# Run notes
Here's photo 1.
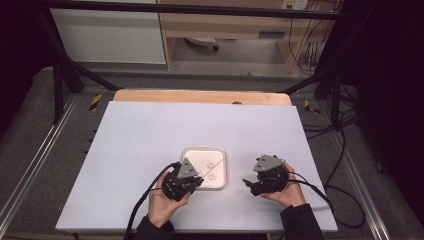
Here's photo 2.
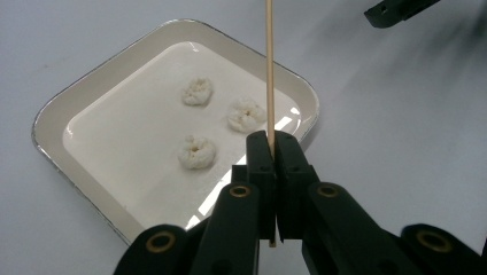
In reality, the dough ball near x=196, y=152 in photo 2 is 2 centimetres wide.
